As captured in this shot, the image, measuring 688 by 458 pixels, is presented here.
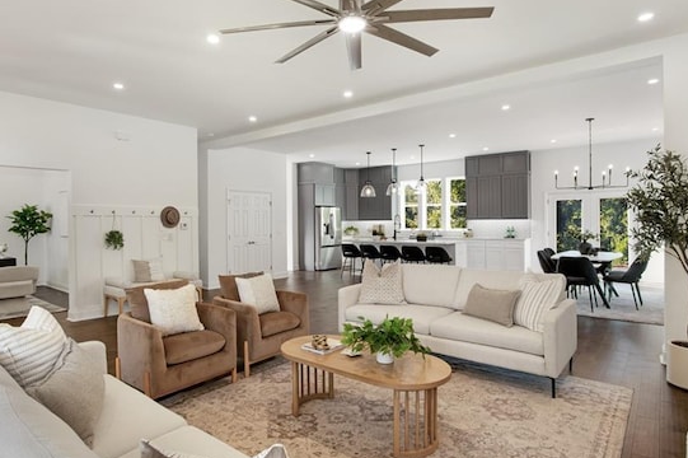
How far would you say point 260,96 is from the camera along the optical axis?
5.49 metres

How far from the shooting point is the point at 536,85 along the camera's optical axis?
4.73 meters

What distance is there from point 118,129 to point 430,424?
614 cm

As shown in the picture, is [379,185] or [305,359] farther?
[379,185]

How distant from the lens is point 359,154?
1020cm

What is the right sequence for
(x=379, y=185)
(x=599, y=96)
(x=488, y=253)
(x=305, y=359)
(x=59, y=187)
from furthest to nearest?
(x=379, y=185)
(x=488, y=253)
(x=59, y=187)
(x=599, y=96)
(x=305, y=359)

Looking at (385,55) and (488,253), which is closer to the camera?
(385,55)

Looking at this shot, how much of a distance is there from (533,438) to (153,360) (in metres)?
2.72

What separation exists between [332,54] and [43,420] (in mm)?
3809

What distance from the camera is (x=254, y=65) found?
4.40 metres

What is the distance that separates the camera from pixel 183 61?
422 cm

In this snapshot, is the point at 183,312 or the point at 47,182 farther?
the point at 47,182

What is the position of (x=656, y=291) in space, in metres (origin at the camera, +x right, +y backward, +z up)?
(5.84, -8.01, -1.18)

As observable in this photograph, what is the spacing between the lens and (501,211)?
1007cm

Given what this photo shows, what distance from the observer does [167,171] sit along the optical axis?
274 inches

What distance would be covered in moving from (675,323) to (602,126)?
4619 mm

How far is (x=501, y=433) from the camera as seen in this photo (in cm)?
284

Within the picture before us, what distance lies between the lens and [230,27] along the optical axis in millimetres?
3509

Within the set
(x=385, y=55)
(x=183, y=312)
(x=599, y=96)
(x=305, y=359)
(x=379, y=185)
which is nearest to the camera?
(x=305, y=359)

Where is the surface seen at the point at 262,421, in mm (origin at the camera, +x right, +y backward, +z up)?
(-585, -2936, -1377)

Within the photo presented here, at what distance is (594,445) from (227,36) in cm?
418

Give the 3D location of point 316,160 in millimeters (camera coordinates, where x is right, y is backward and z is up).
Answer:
(-774, -11215, 1855)

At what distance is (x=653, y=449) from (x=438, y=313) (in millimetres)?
1908
